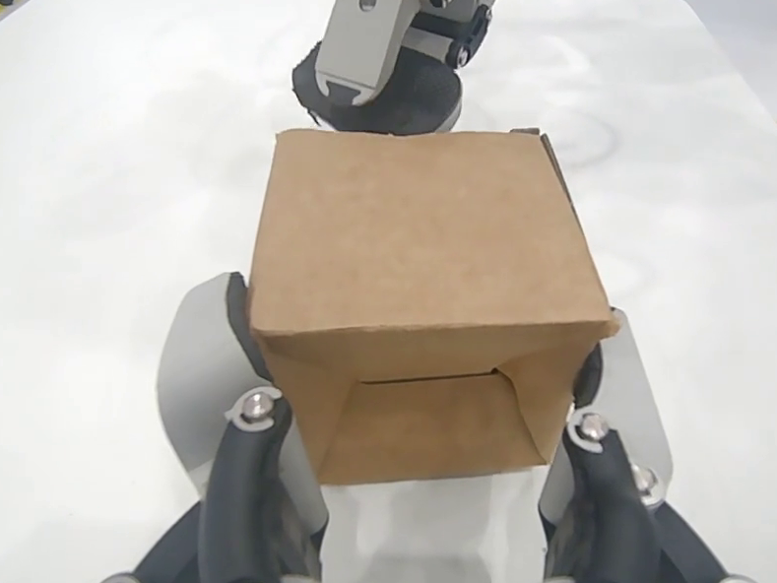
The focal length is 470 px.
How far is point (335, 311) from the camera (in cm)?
9.5
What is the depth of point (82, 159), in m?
0.247
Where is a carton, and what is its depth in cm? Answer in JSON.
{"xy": [420, 227], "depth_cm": 11.1}
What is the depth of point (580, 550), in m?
0.071
